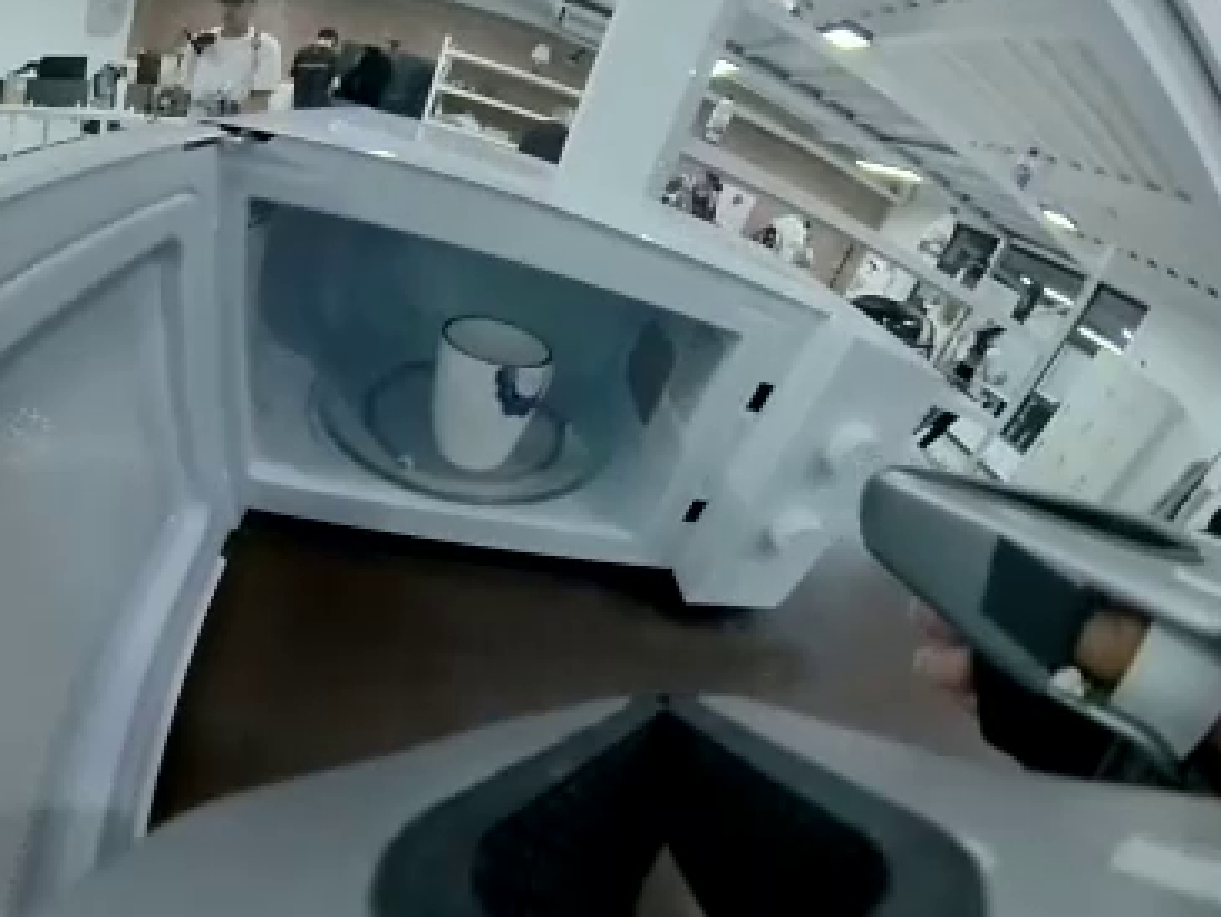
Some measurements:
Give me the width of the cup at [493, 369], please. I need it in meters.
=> 0.066 meters
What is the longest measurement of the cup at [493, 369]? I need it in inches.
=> 4.1 inches
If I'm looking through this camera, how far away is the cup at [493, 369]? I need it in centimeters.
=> 29.1 centimeters
